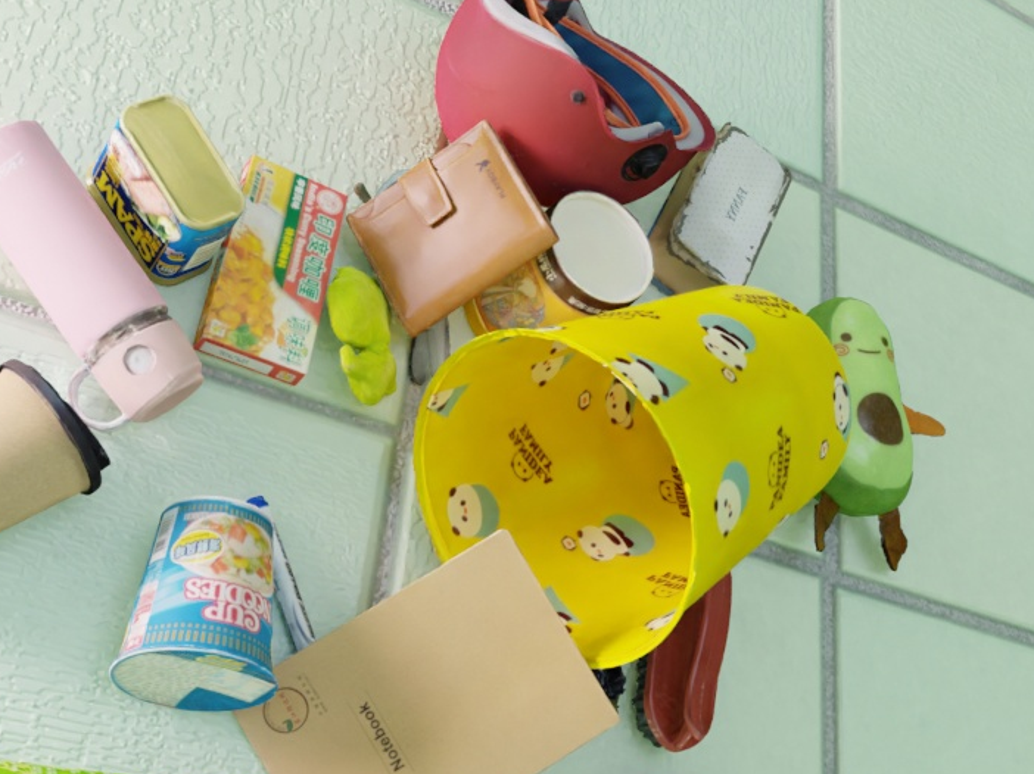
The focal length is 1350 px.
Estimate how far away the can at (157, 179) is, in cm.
90.6
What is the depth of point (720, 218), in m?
1.155
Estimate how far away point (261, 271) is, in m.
0.947
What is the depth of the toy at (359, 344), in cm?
96.6
